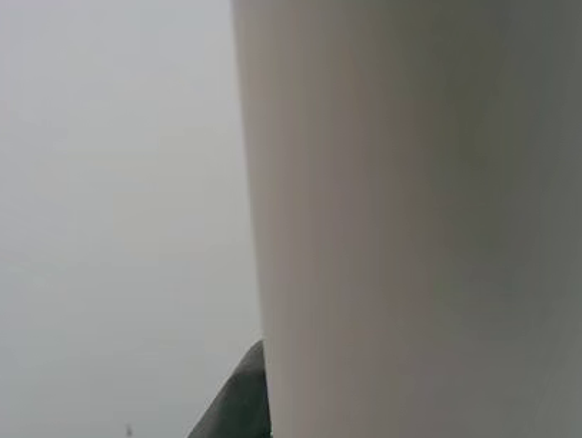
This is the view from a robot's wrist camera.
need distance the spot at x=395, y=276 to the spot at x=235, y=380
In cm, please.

3.5 centimeters

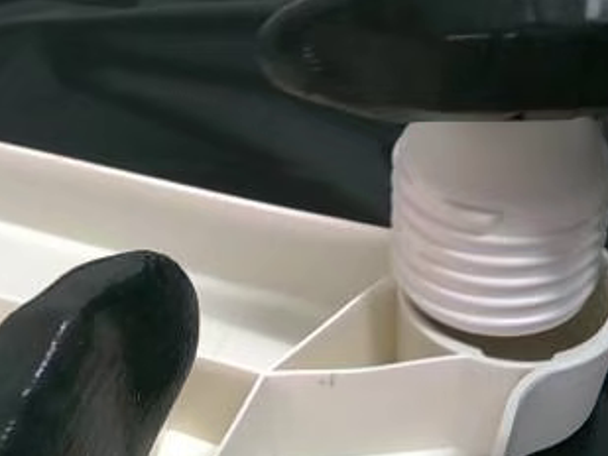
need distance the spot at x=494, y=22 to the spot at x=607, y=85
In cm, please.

2.3 centimeters

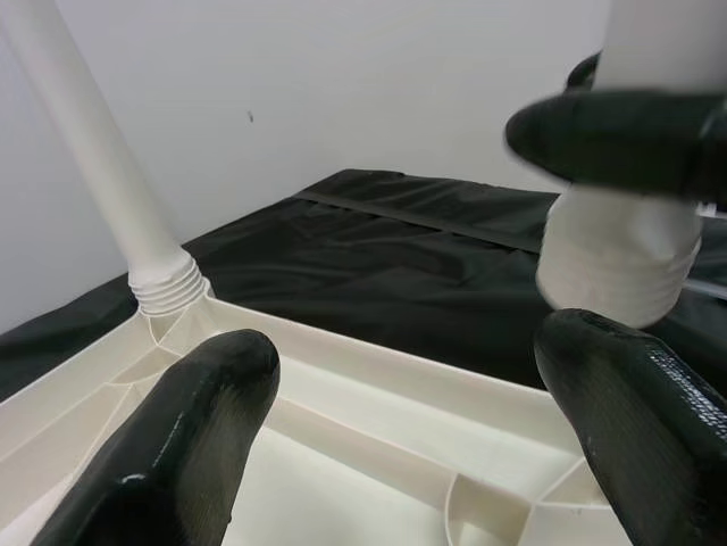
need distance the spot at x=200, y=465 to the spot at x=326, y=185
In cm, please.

61.8 centimeters

